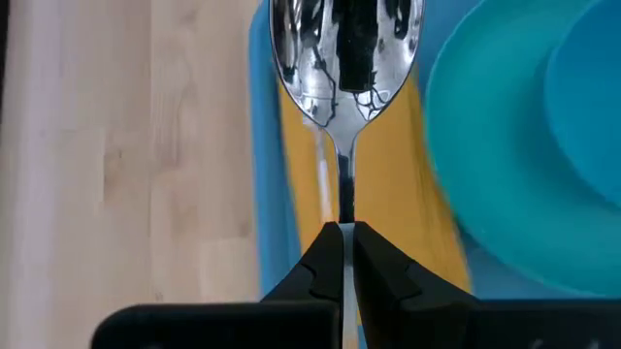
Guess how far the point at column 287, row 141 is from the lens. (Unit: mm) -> About 279 mm from the camera.
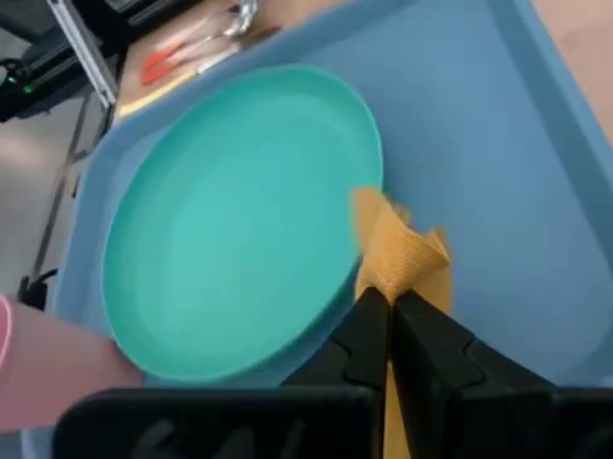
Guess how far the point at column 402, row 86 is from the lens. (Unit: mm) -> About 313 mm from the camera.
